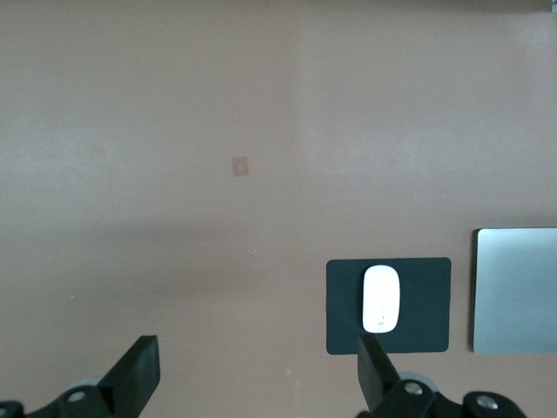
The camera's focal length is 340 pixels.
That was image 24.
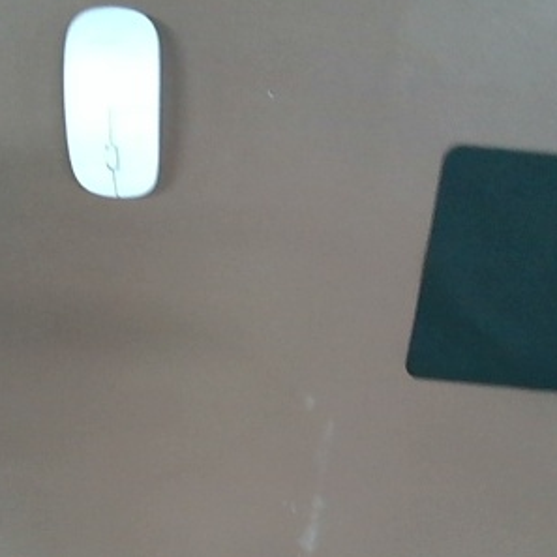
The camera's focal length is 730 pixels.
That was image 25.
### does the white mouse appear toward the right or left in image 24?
right

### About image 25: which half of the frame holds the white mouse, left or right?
left

